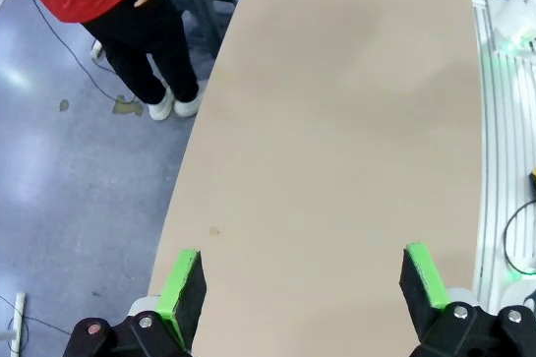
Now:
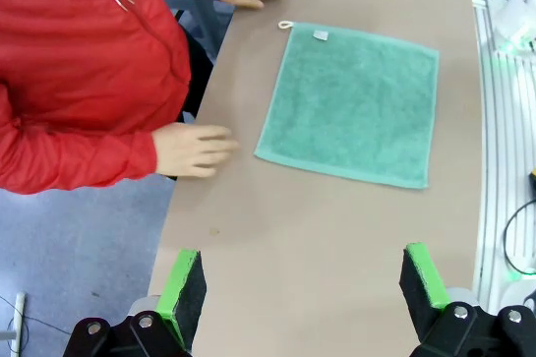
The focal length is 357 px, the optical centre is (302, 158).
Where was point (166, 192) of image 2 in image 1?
[167, 191]
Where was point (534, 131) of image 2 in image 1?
[534, 130]
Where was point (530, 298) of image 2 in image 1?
[530, 298]
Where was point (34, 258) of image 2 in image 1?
[35, 258]
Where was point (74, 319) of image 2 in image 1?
[74, 319]
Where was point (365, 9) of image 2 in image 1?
[365, 9]
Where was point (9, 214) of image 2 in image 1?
[9, 214]
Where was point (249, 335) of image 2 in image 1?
[249, 335]
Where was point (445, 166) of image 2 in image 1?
[444, 166]
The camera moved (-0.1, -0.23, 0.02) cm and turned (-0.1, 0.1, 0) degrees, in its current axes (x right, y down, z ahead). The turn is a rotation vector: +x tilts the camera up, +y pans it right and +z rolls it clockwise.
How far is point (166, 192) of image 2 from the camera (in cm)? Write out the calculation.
Match in image 1: (167, 191)
Lens distortion: too large to triangulate
Depth by eye ≈ 160.7 cm
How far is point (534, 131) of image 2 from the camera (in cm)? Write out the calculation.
Match in image 1: (534, 130)
Lens distortion: too large to triangulate
Depth by eye ≈ 83.9 cm
